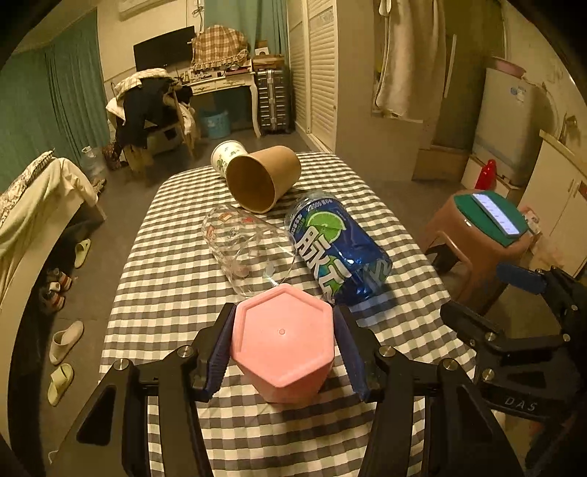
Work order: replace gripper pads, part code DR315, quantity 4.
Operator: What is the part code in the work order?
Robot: The part code is DR315.
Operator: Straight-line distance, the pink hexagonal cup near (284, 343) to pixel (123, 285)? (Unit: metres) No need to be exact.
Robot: 0.25 m.
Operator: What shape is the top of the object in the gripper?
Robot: A rounded hexagon
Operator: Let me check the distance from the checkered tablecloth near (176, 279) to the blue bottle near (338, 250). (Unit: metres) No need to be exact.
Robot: 0.18 m.
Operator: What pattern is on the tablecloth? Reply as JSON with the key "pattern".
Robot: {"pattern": "checkered"}
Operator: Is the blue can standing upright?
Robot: No, it's on its side.
